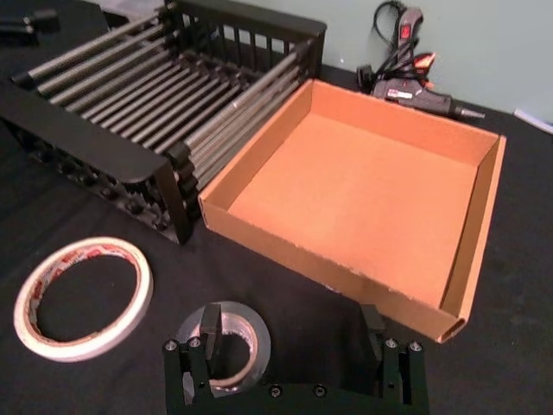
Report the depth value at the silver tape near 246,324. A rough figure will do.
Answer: 22 centimeters
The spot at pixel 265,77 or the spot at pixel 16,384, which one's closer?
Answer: The spot at pixel 16,384
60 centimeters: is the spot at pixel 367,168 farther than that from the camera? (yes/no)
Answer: No
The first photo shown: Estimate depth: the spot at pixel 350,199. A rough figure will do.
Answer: 31 centimeters
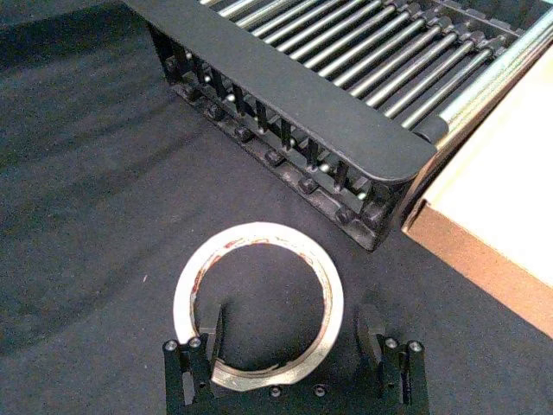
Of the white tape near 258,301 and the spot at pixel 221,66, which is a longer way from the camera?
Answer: The white tape near 258,301
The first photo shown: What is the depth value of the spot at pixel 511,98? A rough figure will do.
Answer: 38 centimeters
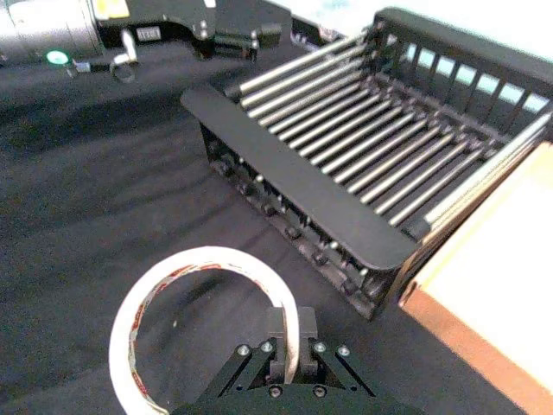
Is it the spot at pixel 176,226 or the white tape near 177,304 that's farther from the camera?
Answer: The spot at pixel 176,226
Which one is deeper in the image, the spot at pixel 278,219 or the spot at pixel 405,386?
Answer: The spot at pixel 278,219
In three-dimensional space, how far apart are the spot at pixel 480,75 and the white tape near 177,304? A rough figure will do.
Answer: 34 centimeters
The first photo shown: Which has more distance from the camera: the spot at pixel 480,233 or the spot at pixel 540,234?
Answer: The spot at pixel 540,234
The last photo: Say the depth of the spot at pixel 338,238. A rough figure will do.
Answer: 18 centimeters
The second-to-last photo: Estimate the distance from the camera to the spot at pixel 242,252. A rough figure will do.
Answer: 21 centimeters
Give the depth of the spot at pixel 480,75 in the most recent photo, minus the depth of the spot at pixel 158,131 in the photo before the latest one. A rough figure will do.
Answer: 5 centimeters
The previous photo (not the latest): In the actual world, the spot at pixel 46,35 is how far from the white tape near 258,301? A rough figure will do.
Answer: 35 centimeters
